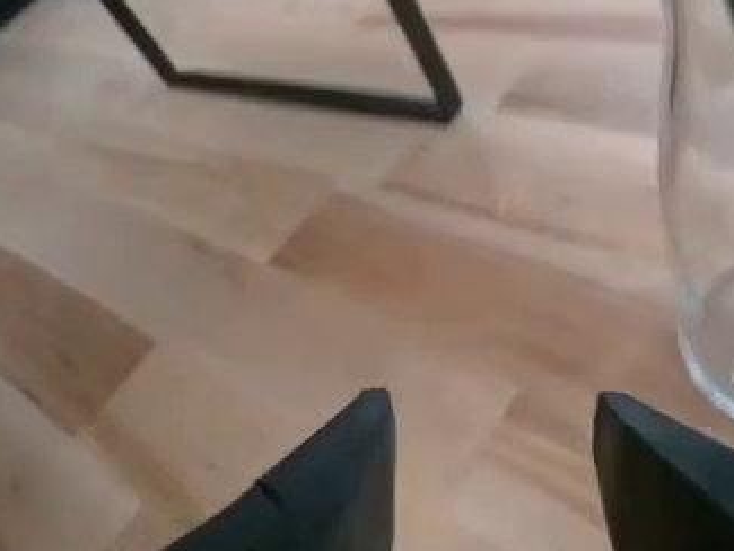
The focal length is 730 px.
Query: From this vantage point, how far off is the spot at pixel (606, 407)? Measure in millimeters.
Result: 98 millimeters
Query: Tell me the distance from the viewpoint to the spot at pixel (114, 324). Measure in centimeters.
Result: 29 centimeters
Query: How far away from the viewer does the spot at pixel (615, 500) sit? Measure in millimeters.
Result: 92 millimeters
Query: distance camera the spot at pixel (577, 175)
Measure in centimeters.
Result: 23 centimeters
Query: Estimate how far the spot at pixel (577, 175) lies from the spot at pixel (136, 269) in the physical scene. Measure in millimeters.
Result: 183 millimeters
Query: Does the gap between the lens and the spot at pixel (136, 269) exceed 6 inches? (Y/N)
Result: Y
